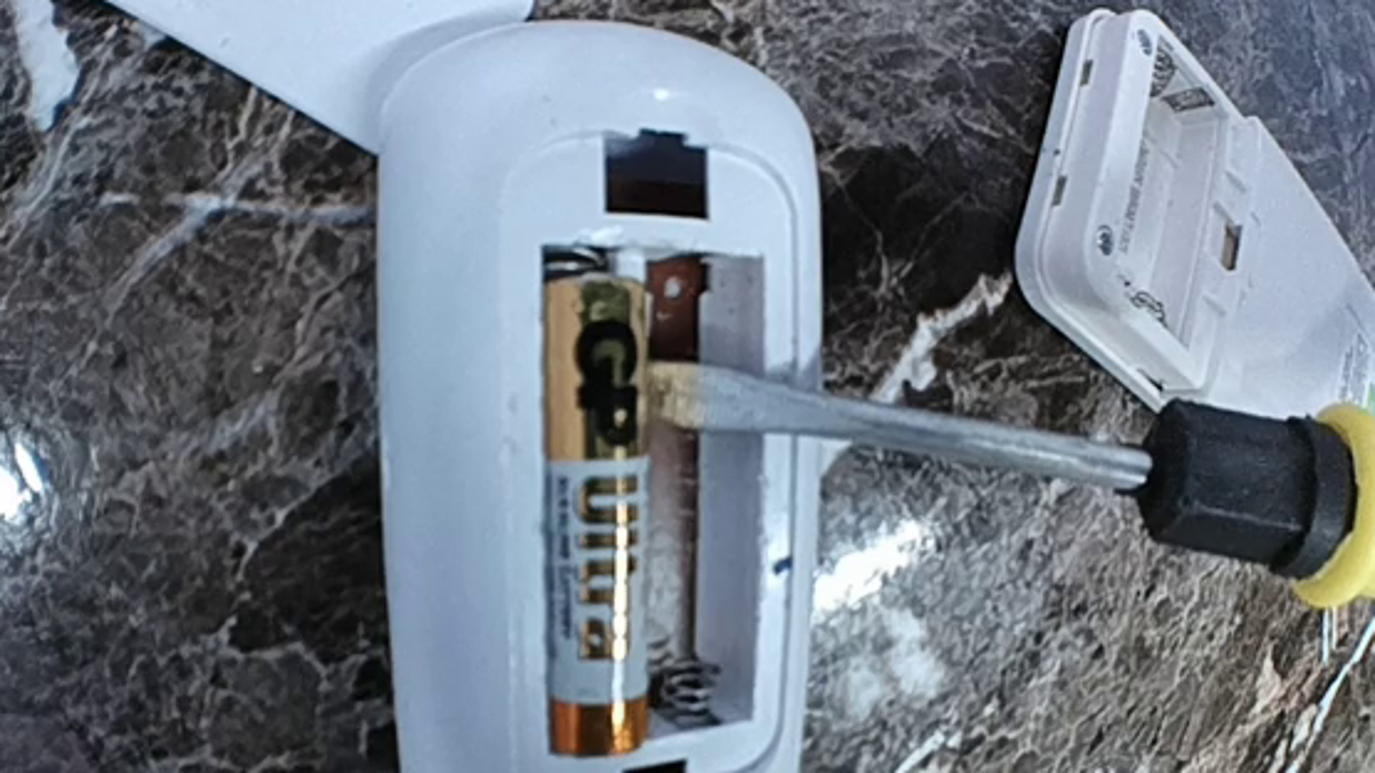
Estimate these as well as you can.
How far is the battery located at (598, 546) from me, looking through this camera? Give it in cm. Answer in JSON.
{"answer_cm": 7.2}
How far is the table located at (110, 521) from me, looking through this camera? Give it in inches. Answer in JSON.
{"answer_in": 3.1}
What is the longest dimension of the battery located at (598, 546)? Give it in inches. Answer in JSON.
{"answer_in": 1.7}
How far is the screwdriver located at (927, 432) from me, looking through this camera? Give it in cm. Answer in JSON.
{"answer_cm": 7.1}
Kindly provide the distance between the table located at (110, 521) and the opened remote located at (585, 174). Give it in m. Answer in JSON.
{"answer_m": 0.059}
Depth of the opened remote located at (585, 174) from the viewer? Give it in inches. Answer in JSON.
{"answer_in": 2.7}
